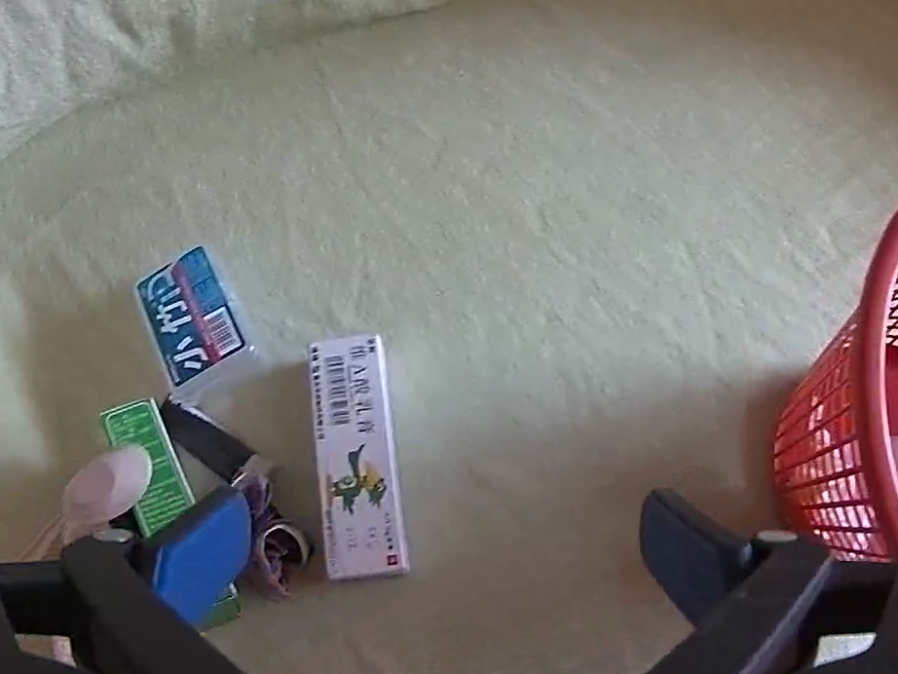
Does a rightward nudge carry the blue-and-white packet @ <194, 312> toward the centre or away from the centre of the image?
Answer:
toward the centre
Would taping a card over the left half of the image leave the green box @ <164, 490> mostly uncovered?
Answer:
no
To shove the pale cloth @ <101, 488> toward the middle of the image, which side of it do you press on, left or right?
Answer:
left
